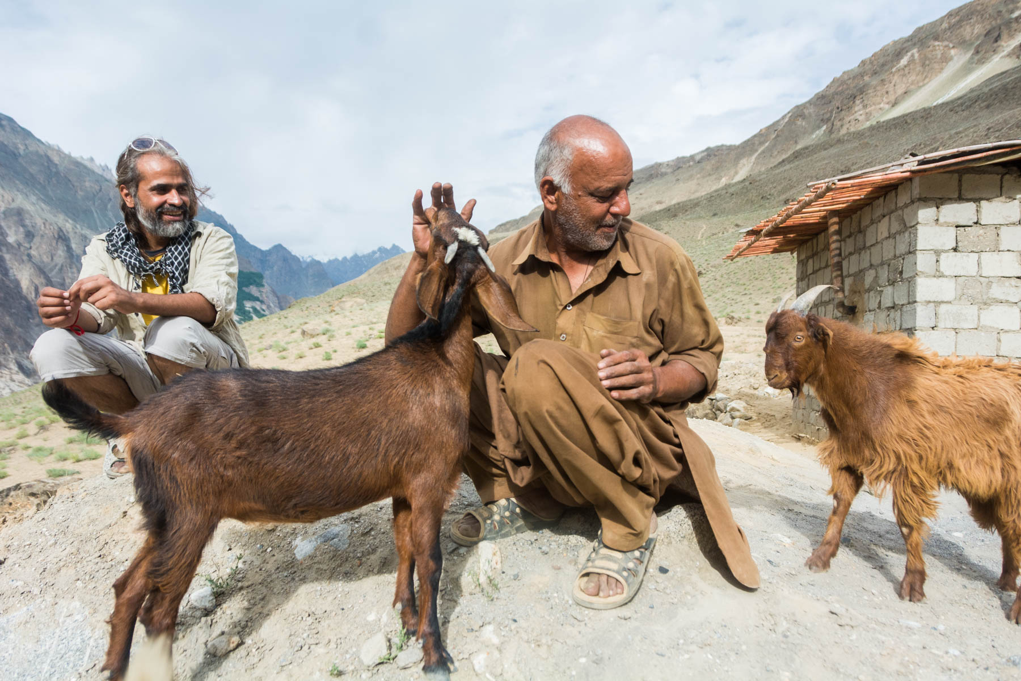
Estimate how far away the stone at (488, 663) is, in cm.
224.8
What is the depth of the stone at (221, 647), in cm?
239.1
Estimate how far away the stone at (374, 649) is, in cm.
227.0
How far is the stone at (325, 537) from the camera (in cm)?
321.3
